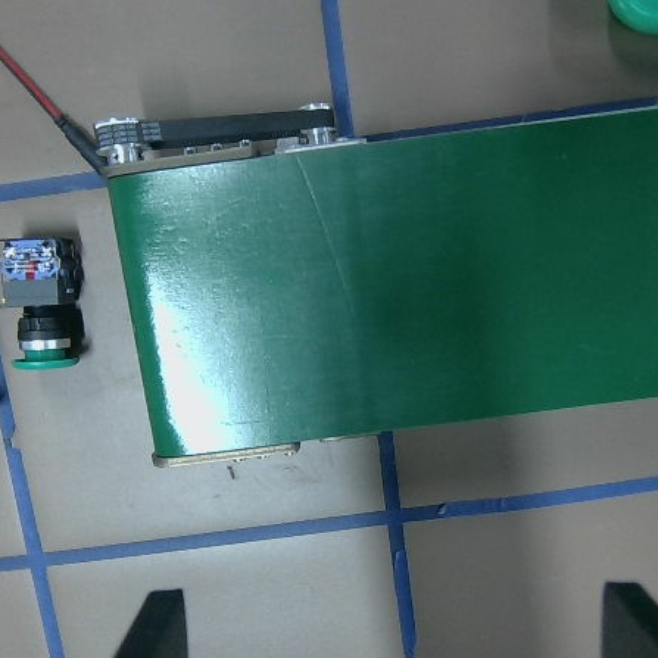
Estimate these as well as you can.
Along the approach direction, how far is the long dark-green conveyor belt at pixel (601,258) past the fingertips in cm? Format: JSON
Answer: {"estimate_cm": 20.3}
Compute the x-y correction (tool frame, no approach) needed to point the gripper at the long dark-green conveyor belt. [cm] Format: JSON Count right and up as positive.
Answer: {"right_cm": 12.3, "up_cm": 8.6}
